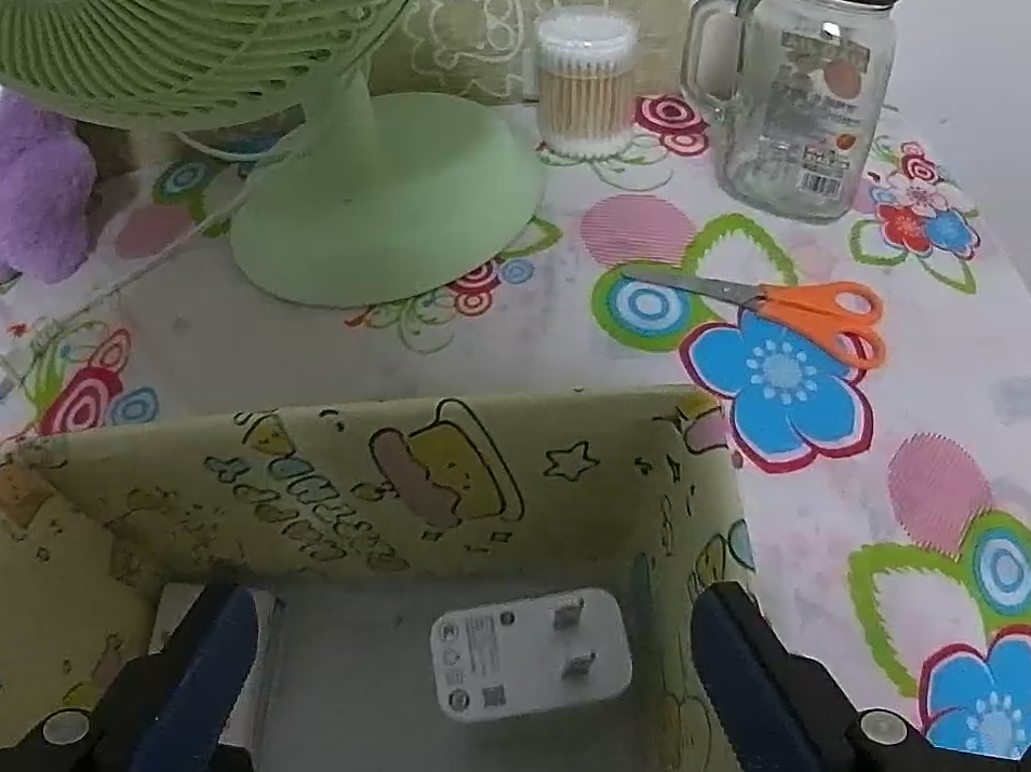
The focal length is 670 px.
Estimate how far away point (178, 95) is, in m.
0.195
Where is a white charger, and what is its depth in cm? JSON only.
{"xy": [532, 654], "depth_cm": 15.3}
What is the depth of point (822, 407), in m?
0.253
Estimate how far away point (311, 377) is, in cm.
29.5
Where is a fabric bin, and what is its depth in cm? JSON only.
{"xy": [369, 465], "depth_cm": 16.4}
